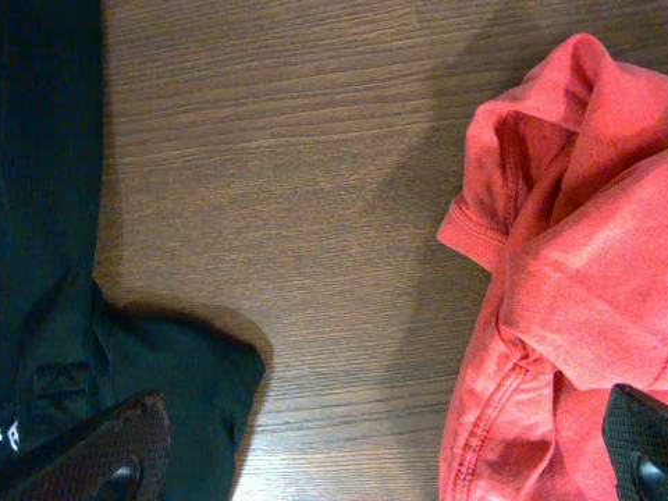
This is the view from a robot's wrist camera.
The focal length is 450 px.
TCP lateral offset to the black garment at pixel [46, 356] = 20 cm to the left.
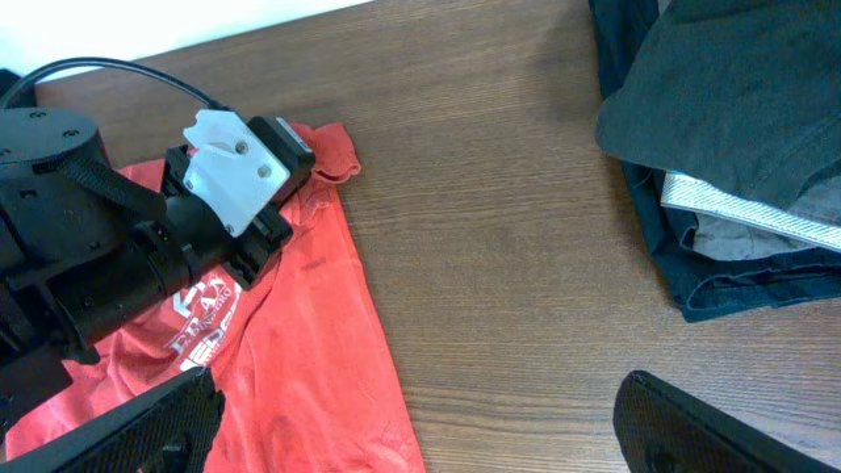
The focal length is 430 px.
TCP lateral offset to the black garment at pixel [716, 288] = 20 cm to the right.
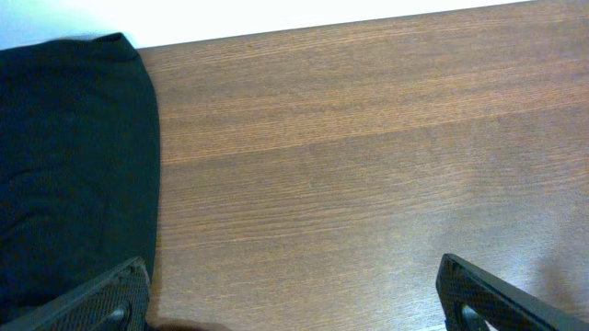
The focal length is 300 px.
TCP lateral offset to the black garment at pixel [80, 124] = 25 cm to the left.
